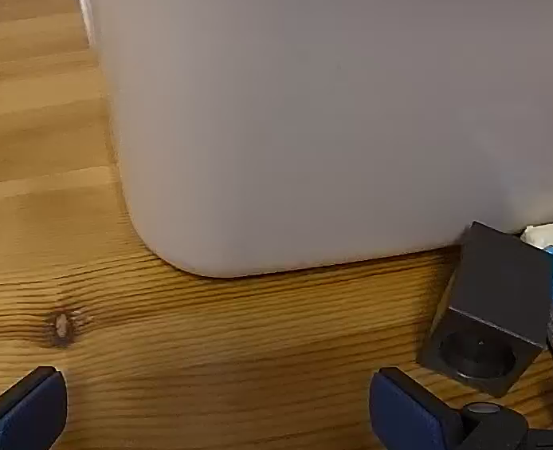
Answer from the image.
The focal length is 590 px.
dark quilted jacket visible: no
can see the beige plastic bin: yes
